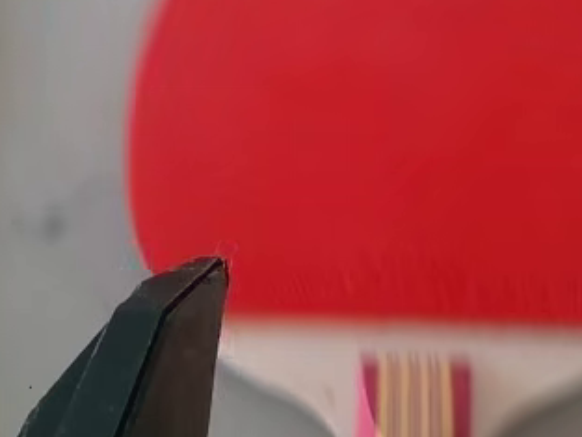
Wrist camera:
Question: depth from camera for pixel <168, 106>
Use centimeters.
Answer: 18.3 cm

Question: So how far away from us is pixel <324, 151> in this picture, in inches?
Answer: 6.9 in

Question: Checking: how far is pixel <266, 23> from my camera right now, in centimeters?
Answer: 19.0 cm

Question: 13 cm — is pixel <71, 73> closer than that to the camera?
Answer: no

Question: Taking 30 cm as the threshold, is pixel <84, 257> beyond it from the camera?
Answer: no

